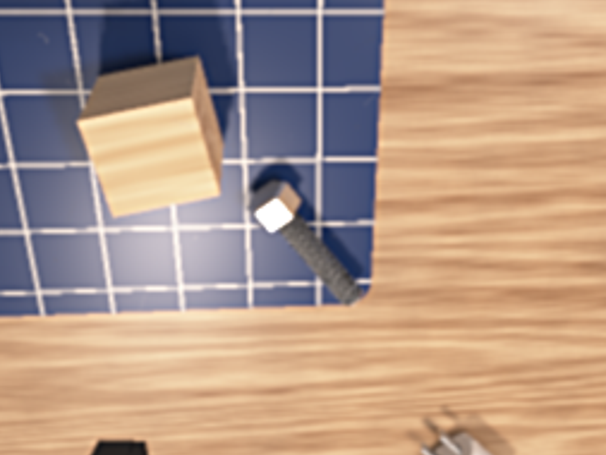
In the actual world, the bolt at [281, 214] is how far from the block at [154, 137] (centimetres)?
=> Approximately 7.1 cm
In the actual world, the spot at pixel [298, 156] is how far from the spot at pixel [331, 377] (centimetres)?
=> Approximately 12.5 cm
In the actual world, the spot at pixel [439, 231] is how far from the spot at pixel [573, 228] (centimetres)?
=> Approximately 6.4 cm
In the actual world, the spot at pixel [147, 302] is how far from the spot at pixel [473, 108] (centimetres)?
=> Approximately 17.4 cm
